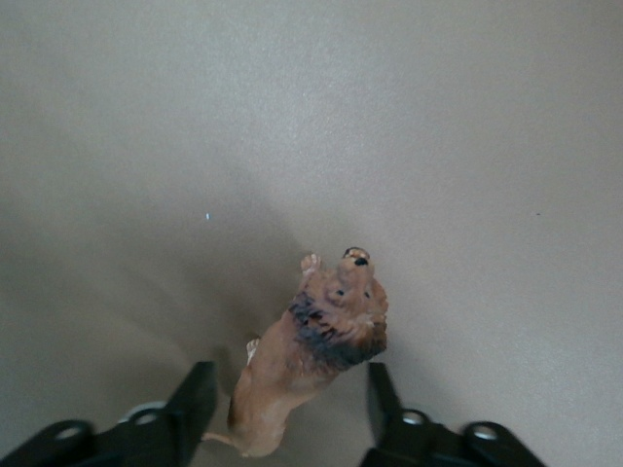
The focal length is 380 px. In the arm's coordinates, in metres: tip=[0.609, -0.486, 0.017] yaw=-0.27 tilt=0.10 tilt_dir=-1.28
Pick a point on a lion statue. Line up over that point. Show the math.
Lion statue: pixel (311, 365)
Going straight down, the gripper lands at: (290, 380)
Offset right in the picture ≈ 0.008 m
Offset up in the picture ≈ 0.024 m
Picture right, in the arm's axes = (cos(yaw), sin(yaw)) = (cos(-0.27), sin(-0.27)) = (0.964, -0.267)
Picture up, in the arm's axes = (-sin(yaw), cos(yaw)) = (0.267, 0.964)
Move = offset right * picture right + offset up * picture up = 0.008 * (0.964, -0.267) + 0.024 * (0.267, 0.964) = (0.014, 0.021) m
New position = tip + move = (0.609, -0.486) + (0.014, 0.021) = (0.623, -0.465) m
Length of the move = sqrt(0.014^2 + 0.021^2) = 0.025 m
Lined up to begin with (within 0.02 m)? 0.025 >= 0.02, so no
